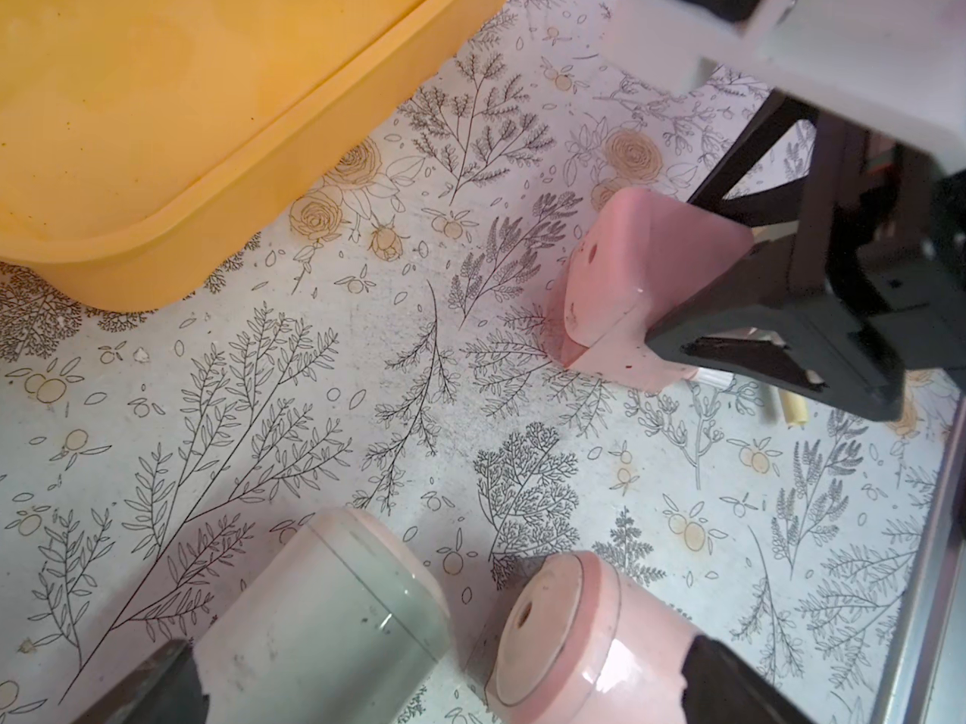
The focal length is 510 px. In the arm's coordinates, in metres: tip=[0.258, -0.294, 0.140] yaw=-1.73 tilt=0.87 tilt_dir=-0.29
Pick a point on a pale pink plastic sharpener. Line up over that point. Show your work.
Pale pink plastic sharpener: pixel (576, 653)
Going straight down, the gripper lands at: (427, 634)
Error right in the picture ≈ 0.040 m
Error up in the picture ≈ -0.005 m
Picture right, in the arm's axes = (cos(yaw), sin(yaw)) = (cos(-1.73), sin(-1.73)) = (-0.159, -0.987)
Picture up, in the arm's axes = (-sin(yaw), cos(yaw)) = (0.987, -0.159)
Move = error right × picture right + error up × picture up = 0.040 × (-0.159, -0.987) + (-0.005) × (0.987, -0.159) = (-0.011, -0.039) m
Target = tip + move = (0.258, -0.294) + (-0.011, -0.039) = (0.247, -0.333) m
Distance to move = √((-0.011)² + (-0.039)²) = 0.041 m
Lined up already (within 0.02 m)? 0.041 ≥ 0.02, so no
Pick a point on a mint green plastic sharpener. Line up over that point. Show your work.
Mint green plastic sharpener: pixel (322, 630)
Going straight down, the gripper lands at: (427, 634)
Error right in the picture ≈ -0.027 m
Error up in the picture ≈ 0.002 m
Picture right, in the arm's axes = (cos(yaw), sin(yaw)) = (cos(-1.73), sin(-1.73)) = (-0.159, -0.987)
Picture up, in the arm's axes = (-sin(yaw), cos(yaw)) = (0.987, -0.159)
Move = error right × picture right + error up × picture up = -0.027 × (-0.159, -0.987) + 0.002 × (0.987, -0.159) = (0.006, 0.026) m
Target = tip + move = (0.258, -0.294) + (0.006, 0.026) = (0.264, -0.268) m
Distance to move = √(0.006² + 0.026²) = 0.027 m
Lined up already (within 0.02 m)? 0.027 ≥ 0.02, so no
